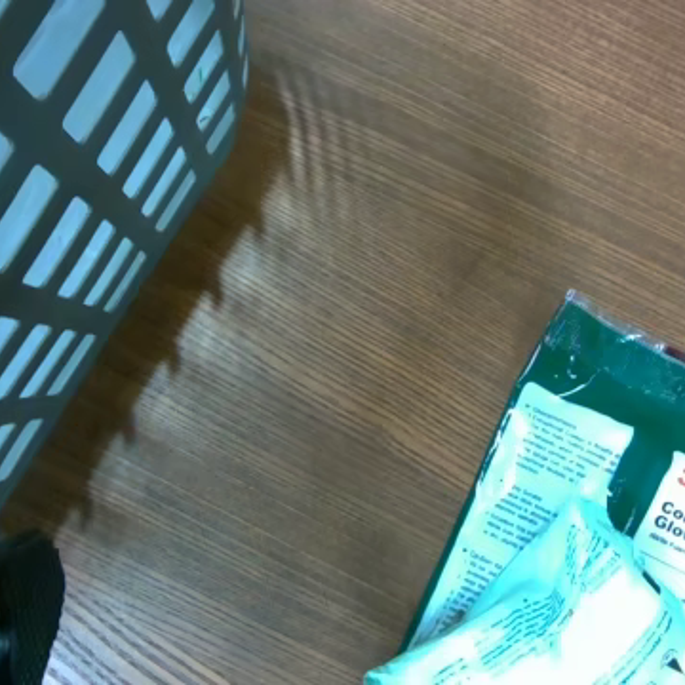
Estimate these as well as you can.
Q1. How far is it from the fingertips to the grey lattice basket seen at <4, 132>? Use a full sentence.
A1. The gap from the gripper tips to the grey lattice basket seen at <4, 132> is around 10.8 cm.

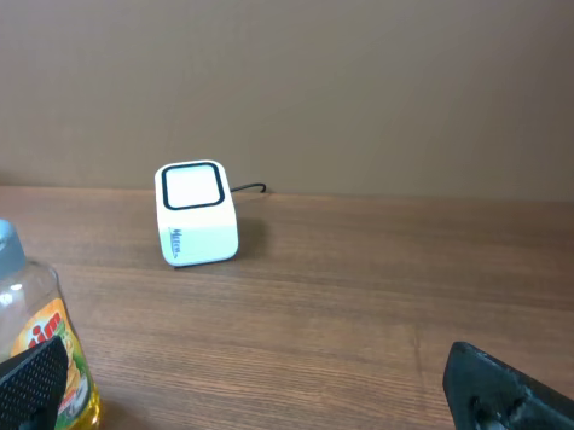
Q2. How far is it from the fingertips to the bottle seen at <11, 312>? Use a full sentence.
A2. The gap from the gripper tips to the bottle seen at <11, 312> is around 18.1 cm.

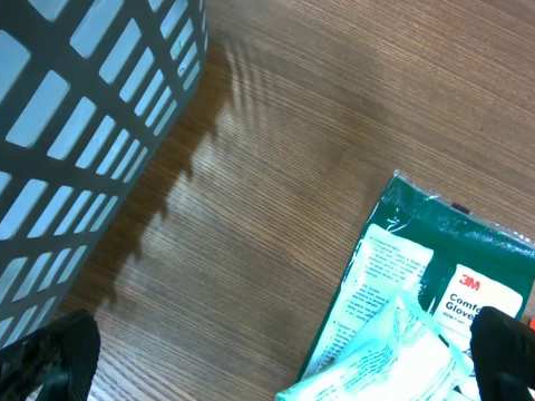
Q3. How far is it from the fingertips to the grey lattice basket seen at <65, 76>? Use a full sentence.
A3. The gap from the gripper tips to the grey lattice basket seen at <65, 76> is around 10.8 cm.

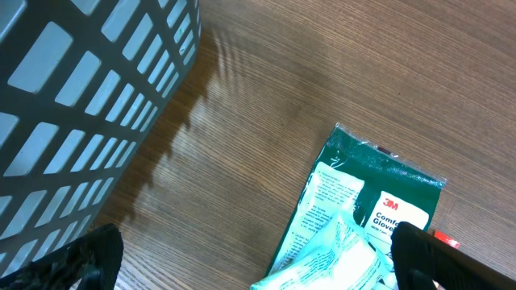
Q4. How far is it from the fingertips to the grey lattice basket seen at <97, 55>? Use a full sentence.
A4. The gap from the gripper tips to the grey lattice basket seen at <97, 55> is around 10.9 cm.

